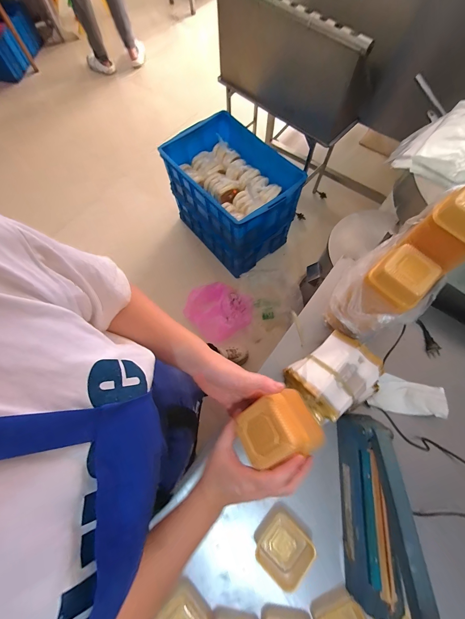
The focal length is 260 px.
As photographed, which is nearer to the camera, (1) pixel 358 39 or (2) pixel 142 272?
(1) pixel 358 39

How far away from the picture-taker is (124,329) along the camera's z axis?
0.38m

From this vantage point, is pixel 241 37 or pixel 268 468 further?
pixel 241 37

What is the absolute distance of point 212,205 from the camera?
1187mm

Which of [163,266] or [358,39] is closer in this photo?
[358,39]

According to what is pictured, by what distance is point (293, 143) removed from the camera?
1.90 meters

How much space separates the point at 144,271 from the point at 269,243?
91.2 centimetres

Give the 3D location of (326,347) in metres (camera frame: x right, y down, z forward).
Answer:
(0.204, 0.082, 0.567)

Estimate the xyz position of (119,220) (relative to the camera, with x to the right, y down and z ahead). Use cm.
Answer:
(-83.2, -65.1, 192.0)

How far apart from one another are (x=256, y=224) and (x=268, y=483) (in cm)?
106.8

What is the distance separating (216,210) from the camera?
1199 millimetres

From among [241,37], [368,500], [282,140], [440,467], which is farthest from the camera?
[282,140]

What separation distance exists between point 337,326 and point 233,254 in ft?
2.73

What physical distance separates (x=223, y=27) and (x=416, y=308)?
5.064ft

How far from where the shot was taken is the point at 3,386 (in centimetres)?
16.3

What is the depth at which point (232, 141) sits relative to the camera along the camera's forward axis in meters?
1.39

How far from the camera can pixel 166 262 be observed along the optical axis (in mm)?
1855

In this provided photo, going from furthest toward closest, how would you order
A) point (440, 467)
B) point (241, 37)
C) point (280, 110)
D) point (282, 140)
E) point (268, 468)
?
1. point (282, 140)
2. point (280, 110)
3. point (241, 37)
4. point (440, 467)
5. point (268, 468)

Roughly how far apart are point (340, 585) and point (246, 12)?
190.9cm

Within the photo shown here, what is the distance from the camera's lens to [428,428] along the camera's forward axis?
2.706ft

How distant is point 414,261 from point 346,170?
2074 mm

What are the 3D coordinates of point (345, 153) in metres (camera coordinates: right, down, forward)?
(0.889, -1.227, 2.060)

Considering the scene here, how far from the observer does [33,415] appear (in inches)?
6.55
